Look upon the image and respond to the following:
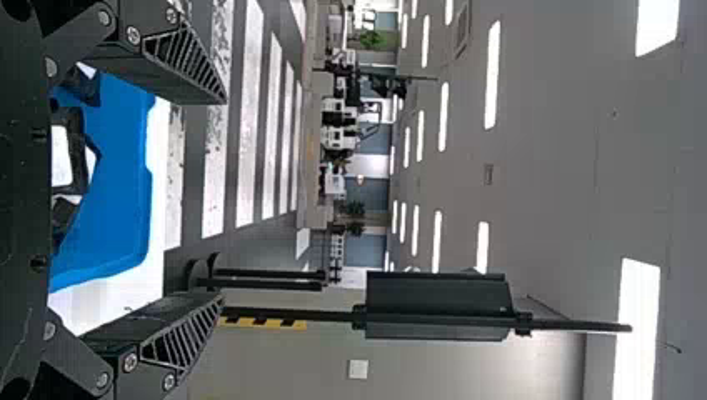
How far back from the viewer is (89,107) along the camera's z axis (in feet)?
1.388

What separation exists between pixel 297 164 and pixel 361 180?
3823 millimetres

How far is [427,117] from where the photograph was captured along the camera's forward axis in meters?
7.273

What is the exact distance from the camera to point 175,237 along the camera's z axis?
2.113m

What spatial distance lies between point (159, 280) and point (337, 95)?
23.325ft

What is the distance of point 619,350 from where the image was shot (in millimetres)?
2003

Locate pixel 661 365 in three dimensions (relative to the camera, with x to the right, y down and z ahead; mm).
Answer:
(1502, 824, 1754)

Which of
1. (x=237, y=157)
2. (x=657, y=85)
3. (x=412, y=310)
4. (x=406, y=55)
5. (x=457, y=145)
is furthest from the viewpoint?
(x=406, y=55)

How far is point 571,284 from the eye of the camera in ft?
8.261

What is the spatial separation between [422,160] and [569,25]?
4972 millimetres

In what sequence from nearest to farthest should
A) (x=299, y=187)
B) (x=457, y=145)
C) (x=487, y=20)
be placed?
(x=487, y=20)
(x=457, y=145)
(x=299, y=187)

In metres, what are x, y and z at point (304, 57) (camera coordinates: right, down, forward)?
(-0.831, -2.338, 5.979)

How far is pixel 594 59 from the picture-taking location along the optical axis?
2378mm

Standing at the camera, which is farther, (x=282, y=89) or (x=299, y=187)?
(x=299, y=187)

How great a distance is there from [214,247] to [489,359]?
6.725 ft

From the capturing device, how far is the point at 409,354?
230.5 cm

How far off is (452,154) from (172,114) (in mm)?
4337

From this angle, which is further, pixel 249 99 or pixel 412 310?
pixel 249 99

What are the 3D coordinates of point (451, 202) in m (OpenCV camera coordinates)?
(1.487, 0.069, 5.558)

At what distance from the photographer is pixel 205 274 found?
2.492 meters

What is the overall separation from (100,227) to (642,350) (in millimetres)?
2413

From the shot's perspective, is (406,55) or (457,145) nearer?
(457,145)

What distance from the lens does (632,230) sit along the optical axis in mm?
1990
